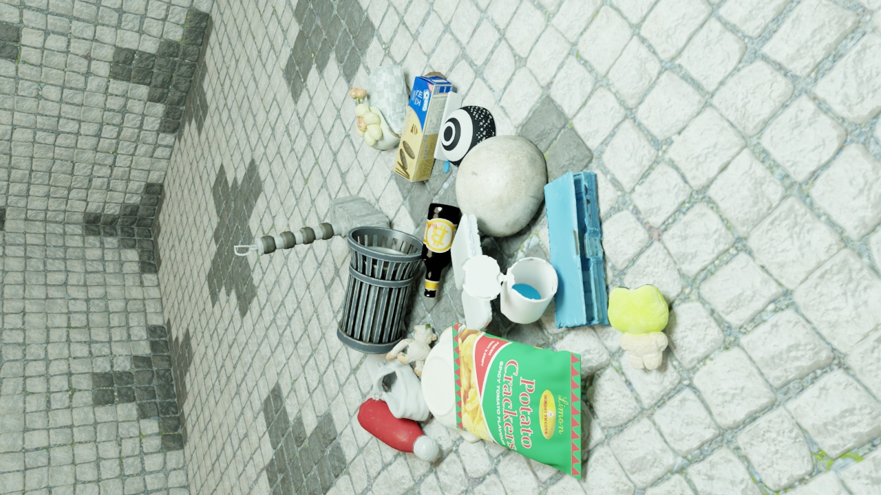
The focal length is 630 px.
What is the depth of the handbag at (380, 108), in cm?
136.5
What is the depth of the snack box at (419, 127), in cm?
125.6
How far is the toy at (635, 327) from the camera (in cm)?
84.8
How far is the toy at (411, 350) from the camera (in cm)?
125.8
